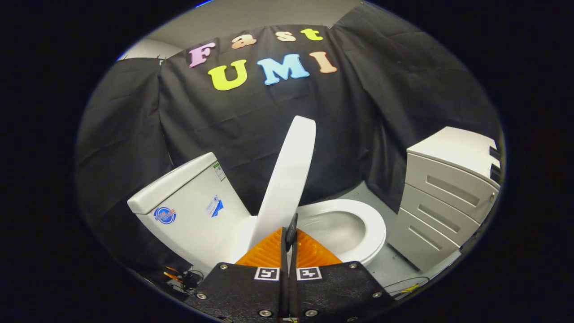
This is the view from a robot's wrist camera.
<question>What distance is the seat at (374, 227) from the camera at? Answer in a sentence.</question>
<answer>The scene depth at the seat at (374, 227) is 333 mm.</answer>
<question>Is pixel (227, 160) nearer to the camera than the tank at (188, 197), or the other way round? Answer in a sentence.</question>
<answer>Checking the tank at (188, 197) against pixel (227, 160), the one with less depth is the tank at (188, 197).</answer>
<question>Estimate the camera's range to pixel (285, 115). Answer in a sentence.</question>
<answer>Measured from the camera, pixel (285, 115) is 1064 mm away.</answer>
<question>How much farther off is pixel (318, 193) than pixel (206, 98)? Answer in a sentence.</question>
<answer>The depth gap between pixel (206, 98) and the farther pixel (318, 193) is 375 mm.</answer>
